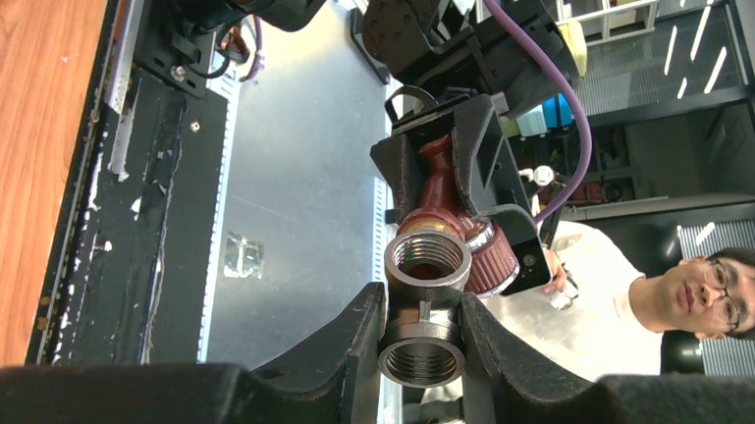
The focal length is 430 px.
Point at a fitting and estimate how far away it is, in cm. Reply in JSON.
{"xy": [426, 254], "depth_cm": 13.5}
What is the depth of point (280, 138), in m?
0.56
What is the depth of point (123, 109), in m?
0.36
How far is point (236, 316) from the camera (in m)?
0.46
